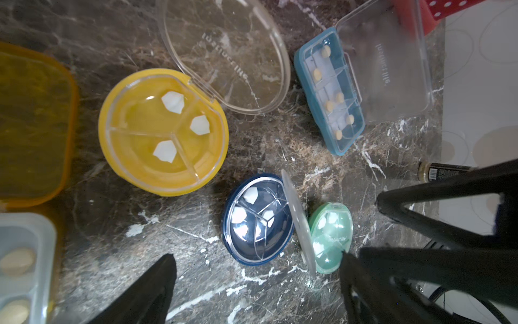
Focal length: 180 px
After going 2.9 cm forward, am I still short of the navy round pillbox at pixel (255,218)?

yes

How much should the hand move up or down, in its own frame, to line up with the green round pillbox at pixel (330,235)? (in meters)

down by 0.079 m

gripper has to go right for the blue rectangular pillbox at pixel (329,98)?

yes

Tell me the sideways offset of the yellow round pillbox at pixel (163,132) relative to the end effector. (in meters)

left by 0.063 m

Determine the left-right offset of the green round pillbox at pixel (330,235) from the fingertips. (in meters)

right by 0.087 m

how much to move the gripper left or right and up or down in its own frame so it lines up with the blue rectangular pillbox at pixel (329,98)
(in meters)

right by 0.082 m, up by 0.056 m

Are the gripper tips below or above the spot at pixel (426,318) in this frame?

above

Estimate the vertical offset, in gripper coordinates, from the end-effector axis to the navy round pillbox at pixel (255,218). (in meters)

down by 0.028 m

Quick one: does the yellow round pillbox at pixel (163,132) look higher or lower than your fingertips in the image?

higher

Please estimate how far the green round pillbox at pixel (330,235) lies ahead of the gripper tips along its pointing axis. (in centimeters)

9.1 cm

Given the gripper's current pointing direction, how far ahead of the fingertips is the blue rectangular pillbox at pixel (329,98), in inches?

5.9 in

